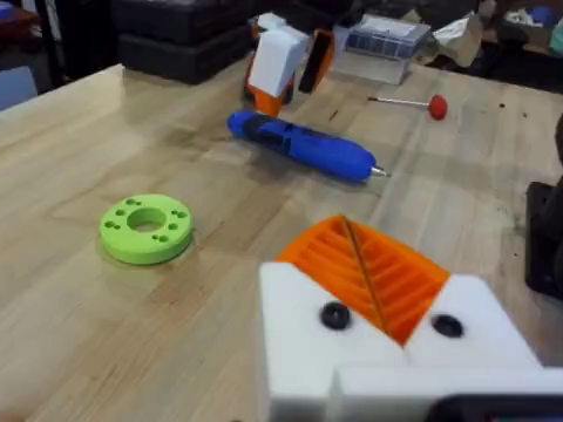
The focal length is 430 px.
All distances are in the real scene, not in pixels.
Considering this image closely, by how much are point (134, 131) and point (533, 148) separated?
0.574m

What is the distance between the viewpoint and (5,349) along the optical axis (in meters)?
0.301

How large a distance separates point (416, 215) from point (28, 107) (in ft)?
1.872

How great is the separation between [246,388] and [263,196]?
24.0cm

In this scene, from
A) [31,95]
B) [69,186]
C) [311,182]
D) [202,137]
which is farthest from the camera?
[31,95]

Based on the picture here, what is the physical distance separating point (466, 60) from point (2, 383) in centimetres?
146.4

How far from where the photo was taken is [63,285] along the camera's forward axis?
357 millimetres

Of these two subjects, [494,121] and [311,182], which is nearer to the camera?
[311,182]

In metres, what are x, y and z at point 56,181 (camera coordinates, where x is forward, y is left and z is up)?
(0.475, 0.261, 0.035)

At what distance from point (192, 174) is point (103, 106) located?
0.238m

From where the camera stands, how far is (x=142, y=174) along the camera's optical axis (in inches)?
19.85

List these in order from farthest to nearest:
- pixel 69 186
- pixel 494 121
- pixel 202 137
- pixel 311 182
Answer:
pixel 494 121
pixel 202 137
pixel 311 182
pixel 69 186

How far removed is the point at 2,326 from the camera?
0.316m

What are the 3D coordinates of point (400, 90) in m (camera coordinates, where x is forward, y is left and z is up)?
(0.799, -0.213, 0.217)

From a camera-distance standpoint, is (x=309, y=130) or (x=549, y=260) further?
(x=309, y=130)

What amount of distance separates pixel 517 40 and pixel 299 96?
3.604 ft

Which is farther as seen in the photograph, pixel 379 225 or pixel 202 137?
pixel 202 137

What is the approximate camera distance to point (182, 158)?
540mm

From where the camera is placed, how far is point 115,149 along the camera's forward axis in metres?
0.542

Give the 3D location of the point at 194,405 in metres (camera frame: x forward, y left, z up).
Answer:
(0.289, 0.060, -0.134)

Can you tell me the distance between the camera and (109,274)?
1.219ft

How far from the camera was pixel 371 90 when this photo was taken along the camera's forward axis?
78.7 cm

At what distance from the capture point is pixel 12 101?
139.2 centimetres
